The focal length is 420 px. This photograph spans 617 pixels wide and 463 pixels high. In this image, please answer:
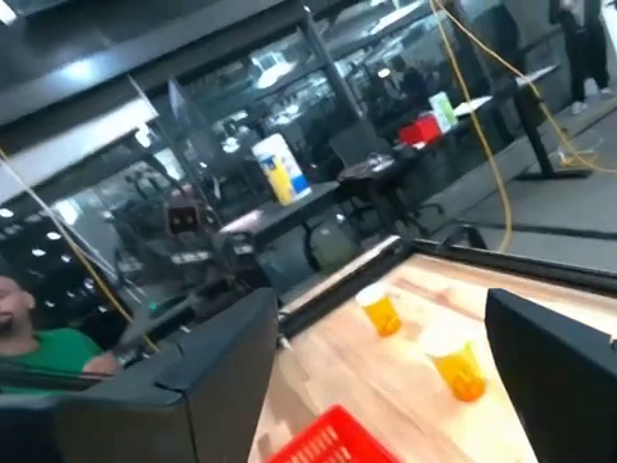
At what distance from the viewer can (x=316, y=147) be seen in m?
3.57

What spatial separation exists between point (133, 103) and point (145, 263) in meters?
2.99

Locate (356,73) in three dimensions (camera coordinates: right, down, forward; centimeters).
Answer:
(42.1, -135.1, 355.4)

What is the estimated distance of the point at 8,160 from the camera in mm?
2995

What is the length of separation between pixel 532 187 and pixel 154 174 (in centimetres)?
295.9

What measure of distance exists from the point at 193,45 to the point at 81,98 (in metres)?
0.89

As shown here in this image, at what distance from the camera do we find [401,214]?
3.78m

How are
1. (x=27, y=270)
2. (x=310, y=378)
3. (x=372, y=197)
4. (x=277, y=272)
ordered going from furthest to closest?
(x=277, y=272) > (x=27, y=270) > (x=372, y=197) > (x=310, y=378)

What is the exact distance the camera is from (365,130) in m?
3.48

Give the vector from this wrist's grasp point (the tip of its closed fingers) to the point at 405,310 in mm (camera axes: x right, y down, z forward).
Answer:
(131, 105, 532)

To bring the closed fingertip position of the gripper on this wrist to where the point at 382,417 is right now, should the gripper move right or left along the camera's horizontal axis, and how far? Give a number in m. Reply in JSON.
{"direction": "right", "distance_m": 0.061}

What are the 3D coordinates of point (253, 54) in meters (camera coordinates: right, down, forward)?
(-0.431, -1.426, 3.417)

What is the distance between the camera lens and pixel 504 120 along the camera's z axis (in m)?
3.81

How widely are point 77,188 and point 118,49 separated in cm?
103.9

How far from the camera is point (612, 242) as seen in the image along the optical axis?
2011 mm

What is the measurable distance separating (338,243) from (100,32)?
8.007 feet

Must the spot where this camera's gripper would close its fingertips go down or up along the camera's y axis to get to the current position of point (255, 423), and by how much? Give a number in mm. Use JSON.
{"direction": "down", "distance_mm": 22}

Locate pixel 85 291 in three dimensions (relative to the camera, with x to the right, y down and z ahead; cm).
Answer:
(-157.9, 42.7, 312.5)

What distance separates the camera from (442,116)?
2.56 m

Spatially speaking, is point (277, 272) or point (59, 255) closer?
point (59, 255)

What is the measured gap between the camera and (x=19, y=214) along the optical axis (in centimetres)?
302.1

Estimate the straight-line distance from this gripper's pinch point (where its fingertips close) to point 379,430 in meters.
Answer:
0.38

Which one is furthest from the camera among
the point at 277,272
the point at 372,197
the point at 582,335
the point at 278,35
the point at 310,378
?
the point at 277,272

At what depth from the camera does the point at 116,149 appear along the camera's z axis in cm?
316.7

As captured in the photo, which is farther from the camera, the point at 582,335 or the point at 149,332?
the point at 149,332

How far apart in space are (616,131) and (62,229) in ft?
14.51
